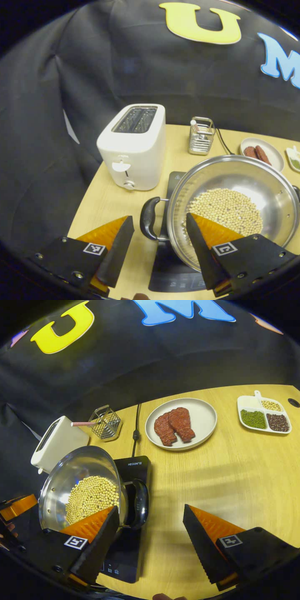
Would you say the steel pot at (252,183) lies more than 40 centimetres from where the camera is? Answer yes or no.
No

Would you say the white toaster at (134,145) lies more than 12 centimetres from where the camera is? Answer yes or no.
Yes

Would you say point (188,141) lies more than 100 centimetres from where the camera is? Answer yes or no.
No

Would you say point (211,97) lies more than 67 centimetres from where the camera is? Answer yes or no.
No

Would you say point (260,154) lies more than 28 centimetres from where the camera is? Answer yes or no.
Yes

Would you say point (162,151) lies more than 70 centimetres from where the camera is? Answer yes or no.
No

